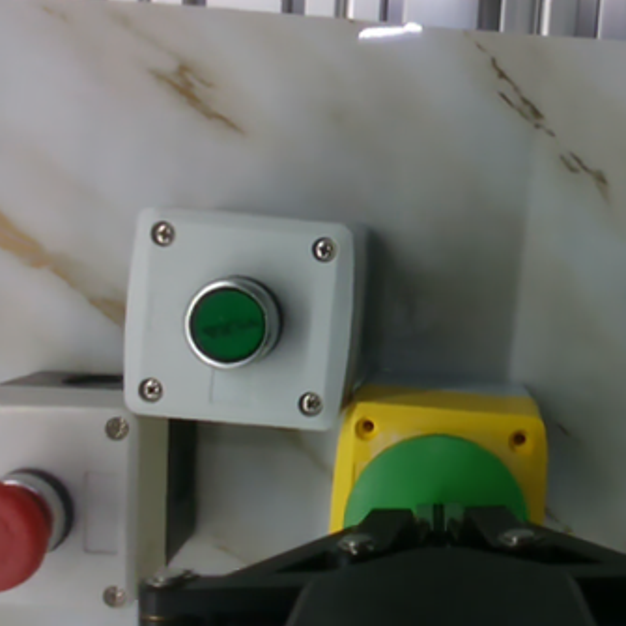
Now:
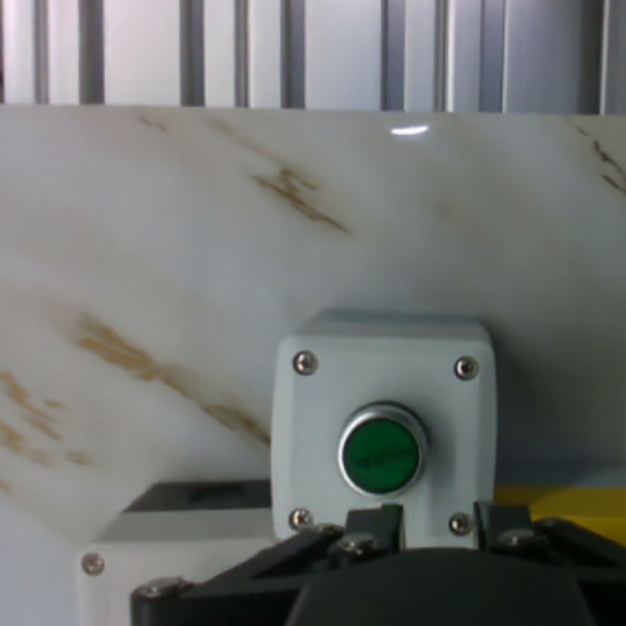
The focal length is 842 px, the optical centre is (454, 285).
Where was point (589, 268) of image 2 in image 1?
[480, 184]
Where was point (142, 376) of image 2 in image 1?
[31, 263]
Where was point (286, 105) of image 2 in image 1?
[189, 3]
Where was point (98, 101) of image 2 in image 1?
out of view
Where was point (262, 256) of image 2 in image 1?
[156, 151]
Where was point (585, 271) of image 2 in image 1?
[476, 187]
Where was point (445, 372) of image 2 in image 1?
[303, 252]
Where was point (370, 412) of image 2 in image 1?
[222, 282]
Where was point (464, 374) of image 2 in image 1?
[322, 256]
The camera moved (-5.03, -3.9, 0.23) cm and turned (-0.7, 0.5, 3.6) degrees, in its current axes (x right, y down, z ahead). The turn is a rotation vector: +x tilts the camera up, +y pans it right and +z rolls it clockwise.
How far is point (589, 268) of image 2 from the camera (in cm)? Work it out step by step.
Match in image 1: (480, 184)
Lens distortion: small
Without the rotation = (480, 184) rotated by (0.7, -0.5, -3.6) degrees = (466, 172)
Disparity in x = 466 − 589 = -123 px
Pixels from centre = 466 − 454 = 12 px
Depth = (focal length × move right − pixels from centre × move ahead) / disparity = (842 × (-5.03) − 12 × 0.23) / (-123) = (-4235.26 − 2.76) / (-123) = -4238.02 / (-123) = 34.5 cm
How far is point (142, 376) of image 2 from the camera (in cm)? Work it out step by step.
Match in image 1: (31, 263)
Lens distortion: small
Without the rotation = (31, 263) rotated by (0.7, -0.5, -3.6) degrees = (21, 280)
Disparity in x = 21 − 142 = -121 px
Pixels from centre = 21 − 454 = -433 px
Depth = (focal length × move right − pixels from centre × move ahead) / disparity = (842 × (-5.03) − (-433) × 0.23) / (-121) = (-4235.26 − (-99.59)) / (-121) = -4135.67 / (-121) = 34.2 cm
